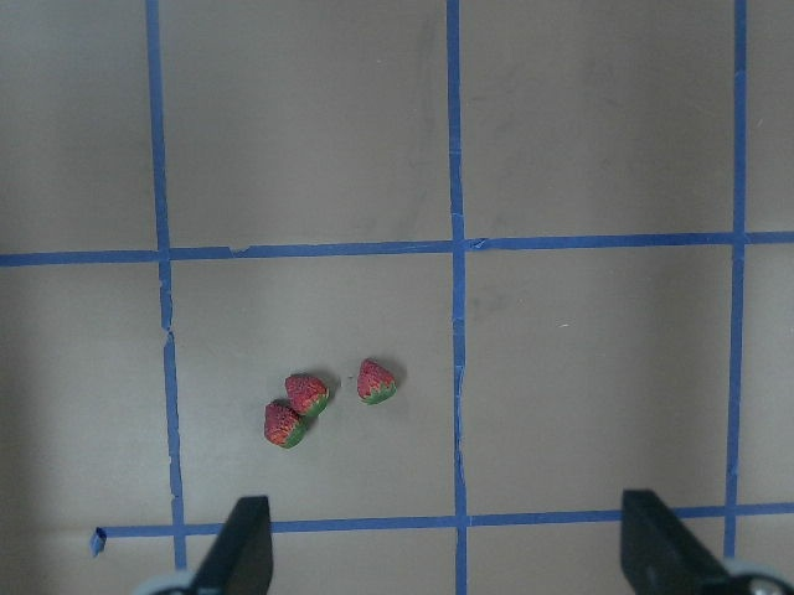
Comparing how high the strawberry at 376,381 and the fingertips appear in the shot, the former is higher.
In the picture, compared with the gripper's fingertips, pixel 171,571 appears lower.
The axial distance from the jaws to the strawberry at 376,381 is 298 mm.
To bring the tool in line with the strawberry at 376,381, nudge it left.
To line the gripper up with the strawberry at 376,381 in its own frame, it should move 33 mm to the left and 39 mm down.
